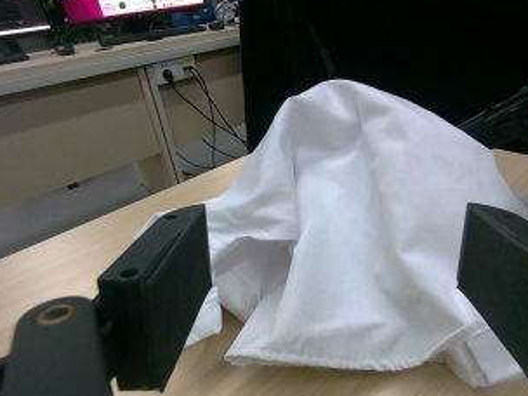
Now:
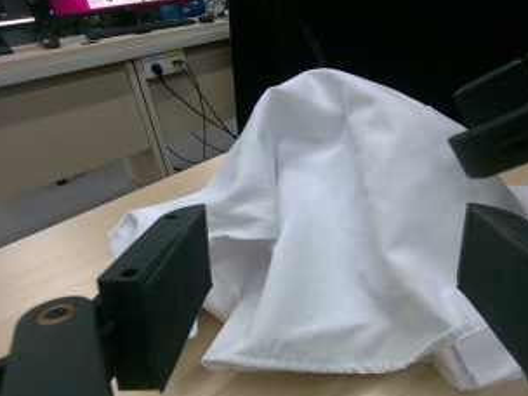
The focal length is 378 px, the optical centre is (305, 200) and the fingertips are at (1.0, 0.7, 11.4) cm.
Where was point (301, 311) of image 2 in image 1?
[321, 309]
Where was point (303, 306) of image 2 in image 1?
[322, 304]
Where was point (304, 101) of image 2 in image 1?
[321, 110]
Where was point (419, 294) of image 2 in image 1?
[433, 293]
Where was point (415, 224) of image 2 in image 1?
[429, 227]
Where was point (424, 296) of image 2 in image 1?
[438, 295]
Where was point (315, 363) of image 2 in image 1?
[334, 359]
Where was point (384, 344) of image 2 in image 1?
[399, 342]
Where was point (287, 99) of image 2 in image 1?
[305, 109]
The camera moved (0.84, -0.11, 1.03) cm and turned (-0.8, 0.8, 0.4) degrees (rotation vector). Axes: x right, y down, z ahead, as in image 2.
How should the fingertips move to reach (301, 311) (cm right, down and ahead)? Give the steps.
Same point in image 1: (321, 309)
Lens distortion: small
Without the rotation = (321, 309) rotated by (0.8, -0.8, -0.4) degrees = (316, 303)
Parallax in x = 316 - 301 = 15 px
Pixels from centre = 316 - 305 = 11 px
Depth = (focal length * move right - pixels from centre * move ahead) / parallax = (378 * 0.84 - 11 * 1.03) / 15 = (317.52 - 11.33) / 15 = 306.19 / 15 = 20.4 cm
Right of the camera = (x - centre x) * depth / focal length = (301 - 305) * 20.4 / 378 = -0.2 cm
Down from the camera = (y - centre y) * depth / focal length = (311 - 200) * 20.4 / 378 = 6.0 cm
From the fingertips = (right, down, depth) - fingertips = (-0.2, 6.0, 20.4) - (1.0, 0.7, 11.4) = (-1.2, 5.3, 9.0) cm
Between the fingers? no
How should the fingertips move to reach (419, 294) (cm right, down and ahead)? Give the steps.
Same point in image 1: (433, 293)
Lens distortion: small
Without the rotation = (433, 293) rotated by (0.8, -0.8, -0.4) degrees = (427, 286)
Parallax in x = 427 - 419 = 8 px, too small to triangulate
Depth by eye ~ 19.0 cm
Right of the camera = (x - centre x) * depth / focal length = (419 - 305) * 19.0 / 378 = 5.7 cm
Down from the camera = (y - centre y) * depth / focal length = (294 - 200) * 19.0 / 378 = 4.7 cm
From the fingertips = (right, down, depth) - fingertips = (5.7, 4.7, 19.0) - (1.0, 0.7, 11.4) = (4.7, 4.0, 7.6) cm
Between the fingers? no
